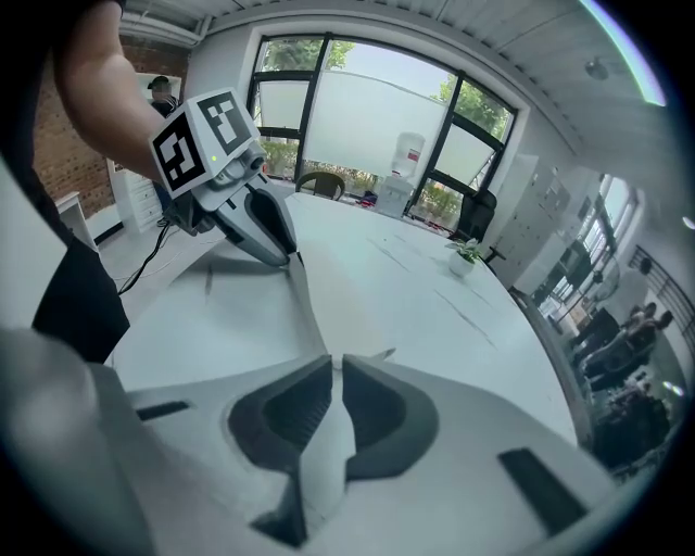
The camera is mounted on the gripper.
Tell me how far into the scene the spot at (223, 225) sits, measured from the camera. Maybe 141 mm.
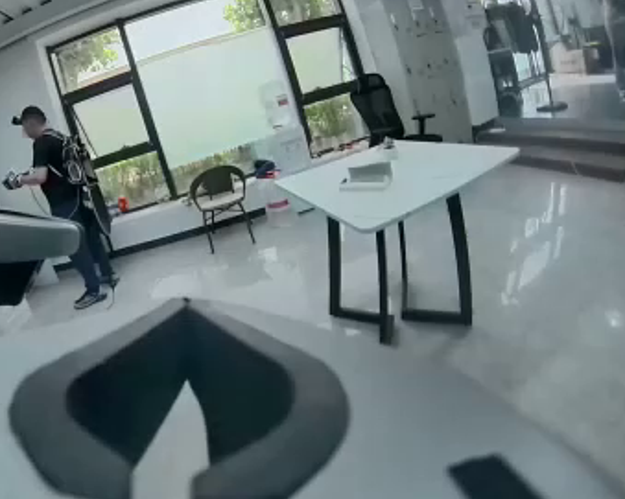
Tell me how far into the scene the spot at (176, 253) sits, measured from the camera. Maybe 2542 mm.
